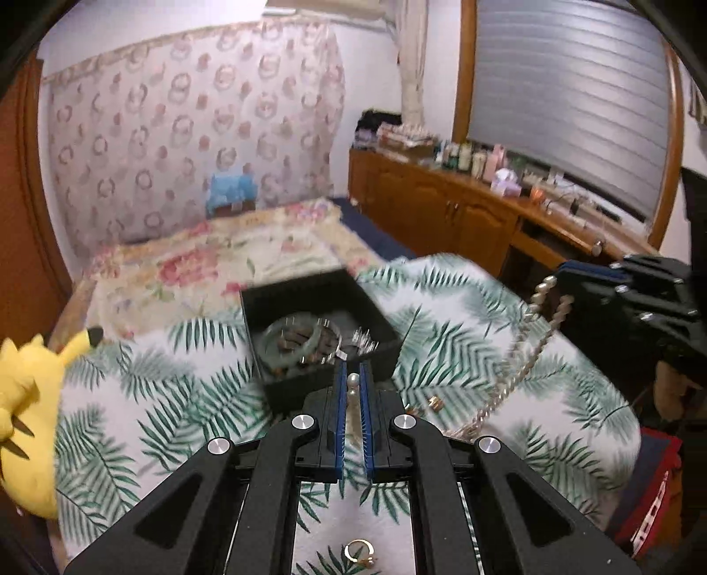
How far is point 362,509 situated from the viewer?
0.167 meters

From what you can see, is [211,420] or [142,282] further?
[142,282]

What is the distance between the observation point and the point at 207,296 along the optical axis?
787 millimetres

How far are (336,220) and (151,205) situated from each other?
54.79 inches

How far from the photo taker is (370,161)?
1855 millimetres

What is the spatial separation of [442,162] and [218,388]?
5.901 ft

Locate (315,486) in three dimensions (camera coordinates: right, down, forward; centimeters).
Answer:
(-3.0, 14.9, 18.1)

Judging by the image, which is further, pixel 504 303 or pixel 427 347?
pixel 504 303

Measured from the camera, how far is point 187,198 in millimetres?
1601

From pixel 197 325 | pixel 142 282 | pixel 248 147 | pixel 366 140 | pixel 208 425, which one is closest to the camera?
pixel 208 425

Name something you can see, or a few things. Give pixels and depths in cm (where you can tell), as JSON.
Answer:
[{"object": "yellow plush toy", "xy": [31, 398]}, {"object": "gold ring", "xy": [359, 553]}, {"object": "black jewelry box", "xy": [318, 336], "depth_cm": 27.1}, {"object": "white pearl necklace", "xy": [515, 354]}, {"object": "green bangle", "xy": [287, 343]}]

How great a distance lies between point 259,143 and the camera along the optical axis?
166.5 cm

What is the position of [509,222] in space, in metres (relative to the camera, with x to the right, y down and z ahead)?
(0.733, -0.367, 1.087)

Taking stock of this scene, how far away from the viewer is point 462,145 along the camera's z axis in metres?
1.520

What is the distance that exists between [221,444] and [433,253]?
166.9 cm

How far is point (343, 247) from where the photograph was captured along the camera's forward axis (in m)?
1.083

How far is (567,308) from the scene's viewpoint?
143mm

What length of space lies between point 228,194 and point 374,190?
1084 mm
